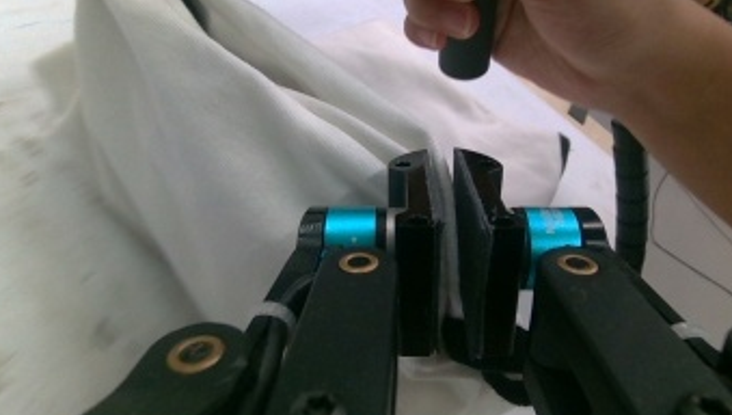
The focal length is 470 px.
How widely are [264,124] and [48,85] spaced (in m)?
0.13

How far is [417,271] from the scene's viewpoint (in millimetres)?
85

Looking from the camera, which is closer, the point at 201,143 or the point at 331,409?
the point at 331,409

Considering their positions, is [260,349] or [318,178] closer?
[260,349]

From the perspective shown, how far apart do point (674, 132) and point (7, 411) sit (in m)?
0.24

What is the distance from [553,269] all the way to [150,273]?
145 millimetres

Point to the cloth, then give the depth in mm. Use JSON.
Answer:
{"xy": [210, 145], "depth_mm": 122}

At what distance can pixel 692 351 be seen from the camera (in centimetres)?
5.8

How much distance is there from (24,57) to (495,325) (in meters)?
0.22

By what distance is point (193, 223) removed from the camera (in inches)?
5.19

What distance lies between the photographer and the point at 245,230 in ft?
0.40

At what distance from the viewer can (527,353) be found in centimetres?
8.1

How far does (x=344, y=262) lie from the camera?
74mm

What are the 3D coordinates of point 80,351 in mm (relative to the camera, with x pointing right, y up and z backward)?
(-85, -43, -148)

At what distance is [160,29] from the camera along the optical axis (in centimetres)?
12.3

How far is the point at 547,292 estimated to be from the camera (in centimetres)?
6.9

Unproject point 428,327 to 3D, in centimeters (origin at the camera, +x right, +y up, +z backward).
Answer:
(1.2, -2.2, -8.8)

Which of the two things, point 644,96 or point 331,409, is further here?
point 644,96
